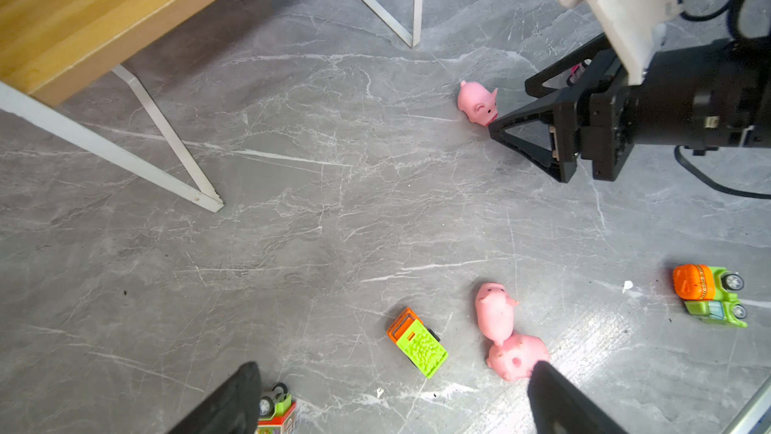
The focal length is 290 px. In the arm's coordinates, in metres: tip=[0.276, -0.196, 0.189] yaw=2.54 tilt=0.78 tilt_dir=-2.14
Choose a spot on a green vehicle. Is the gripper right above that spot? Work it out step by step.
Green vehicle: pixel (706, 286)
Where the gripper would land: (399, 340)
Gap right in the image ≈ 0.262 m
Gap up in the image ≈ 0.037 m
Image right, in the arm's axes = (cos(yaw), sin(yaw)) = (cos(2.54), sin(2.54)) = (-0.824, 0.566)
Image up, in the arm's axes = (-sin(yaw), cos(yaw)) = (-0.566, -0.824)
Move = gap right × image right + gap up × image up = 0.262 × (-0.824, 0.566) + 0.037 × (-0.566, -0.824) = (-0.237, 0.118) m
Goal = tip + move = (0.276, -0.196) + (-0.237, 0.118) = (0.039, -0.078) m
Length of the move = √((-0.237)² + 0.118²) = 0.265 m
Lined up (within 0.02 m)? 0.265 ≥ 0.02, so no
